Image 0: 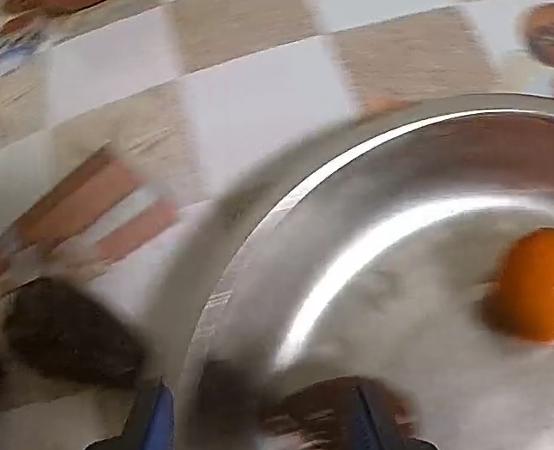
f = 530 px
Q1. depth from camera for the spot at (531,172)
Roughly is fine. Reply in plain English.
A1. In camera coordinates, the spot at (531,172) has a depth of 18 cm.

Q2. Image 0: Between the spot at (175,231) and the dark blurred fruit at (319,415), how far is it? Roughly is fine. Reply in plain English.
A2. As the crow flies, the dark blurred fruit at (319,415) to the spot at (175,231) is 9 cm.

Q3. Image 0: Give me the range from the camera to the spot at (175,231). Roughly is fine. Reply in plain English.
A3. The z-distance from the camera to the spot at (175,231) is 20 cm.

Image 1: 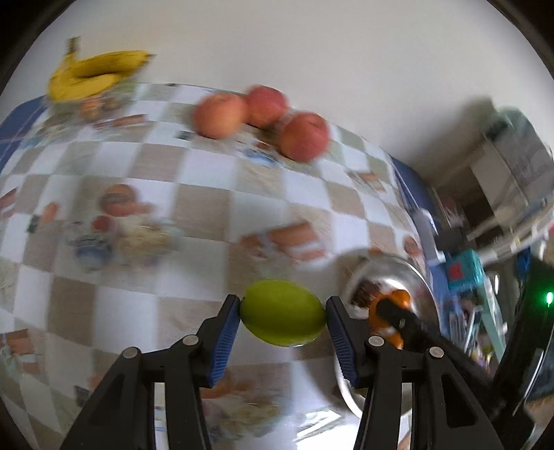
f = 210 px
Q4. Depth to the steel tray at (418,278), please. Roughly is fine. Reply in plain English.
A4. The distance from the camera to the steel tray at (418,278) is 28 cm.

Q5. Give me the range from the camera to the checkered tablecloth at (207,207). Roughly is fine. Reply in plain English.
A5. Seen from the camera, the checkered tablecloth at (207,207) lies at a depth of 21 cm.

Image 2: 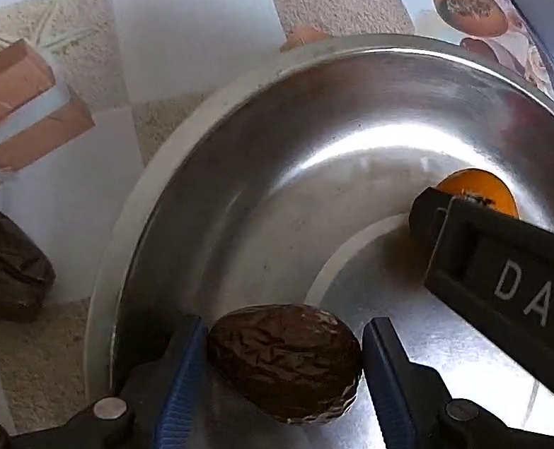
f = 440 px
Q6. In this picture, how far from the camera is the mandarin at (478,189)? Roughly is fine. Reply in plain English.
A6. The picture puts the mandarin at (478,189) at a depth of 13 cm.

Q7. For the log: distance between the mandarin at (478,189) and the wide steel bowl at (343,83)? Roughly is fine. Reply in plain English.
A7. As the crow flies, the mandarin at (478,189) to the wide steel bowl at (343,83) is 6 cm.

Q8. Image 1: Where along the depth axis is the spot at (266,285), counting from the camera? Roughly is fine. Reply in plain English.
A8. The camera is separated from the spot at (266,285) by 11 cm.

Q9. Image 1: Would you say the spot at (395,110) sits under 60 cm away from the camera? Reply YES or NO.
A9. YES

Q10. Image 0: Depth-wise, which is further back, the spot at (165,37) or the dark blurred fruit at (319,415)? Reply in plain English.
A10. Comparing the dark blurred fruit at (319,415) and the spot at (165,37), the more distant object is the spot at (165,37).

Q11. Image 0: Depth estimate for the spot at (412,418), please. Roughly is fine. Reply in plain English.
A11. The distance from the camera to the spot at (412,418) is 16 cm.

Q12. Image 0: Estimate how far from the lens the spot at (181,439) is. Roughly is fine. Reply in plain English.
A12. Relative to the camera, the spot at (181,439) sits at a depth of 14 cm.

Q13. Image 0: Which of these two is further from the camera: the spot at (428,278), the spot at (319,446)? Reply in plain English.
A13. Of the two, the spot at (428,278) and the spot at (319,446), the farther is the spot at (428,278).

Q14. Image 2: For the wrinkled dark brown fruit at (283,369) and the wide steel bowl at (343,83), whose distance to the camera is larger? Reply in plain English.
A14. Between the wrinkled dark brown fruit at (283,369) and the wide steel bowl at (343,83), the object deeper in the scene is the wide steel bowl.

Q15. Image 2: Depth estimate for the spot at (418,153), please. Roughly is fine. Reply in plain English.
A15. Relative to the camera, the spot at (418,153) sits at a depth of 16 cm.

